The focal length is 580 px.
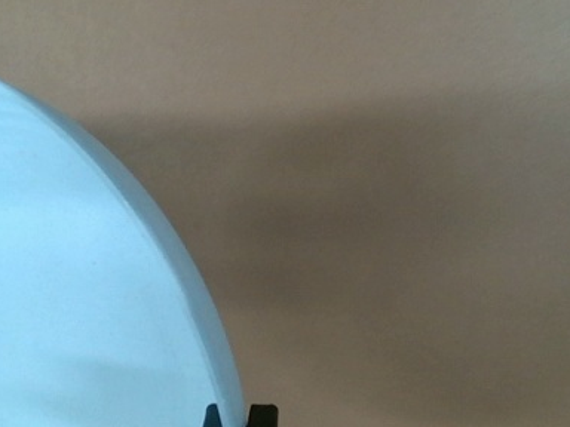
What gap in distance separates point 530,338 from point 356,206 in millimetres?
131

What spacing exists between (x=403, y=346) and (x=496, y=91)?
16.5cm

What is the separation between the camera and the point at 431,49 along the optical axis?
324 mm

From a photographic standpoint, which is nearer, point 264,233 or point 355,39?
point 355,39

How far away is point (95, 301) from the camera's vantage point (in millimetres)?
174

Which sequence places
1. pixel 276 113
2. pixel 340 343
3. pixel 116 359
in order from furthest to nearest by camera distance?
pixel 340 343 → pixel 276 113 → pixel 116 359

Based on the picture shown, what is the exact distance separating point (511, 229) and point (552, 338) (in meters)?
0.072

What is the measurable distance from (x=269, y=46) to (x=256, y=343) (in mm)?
195

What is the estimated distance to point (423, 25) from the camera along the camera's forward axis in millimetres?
322

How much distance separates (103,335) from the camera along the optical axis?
17.7 cm

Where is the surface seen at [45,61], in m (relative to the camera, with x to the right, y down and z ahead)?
(-0.160, -0.102, 0.383)

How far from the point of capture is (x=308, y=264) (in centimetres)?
37.0

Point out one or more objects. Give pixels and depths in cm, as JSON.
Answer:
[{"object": "blue plate", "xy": [25, 316], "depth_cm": 18.8}]

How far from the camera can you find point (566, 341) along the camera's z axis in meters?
0.338

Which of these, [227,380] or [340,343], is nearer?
[227,380]

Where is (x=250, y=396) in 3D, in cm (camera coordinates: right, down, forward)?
(-2.5, 13.0, 40.3)

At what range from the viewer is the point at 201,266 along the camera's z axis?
389 millimetres

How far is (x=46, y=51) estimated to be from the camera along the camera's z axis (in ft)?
1.252
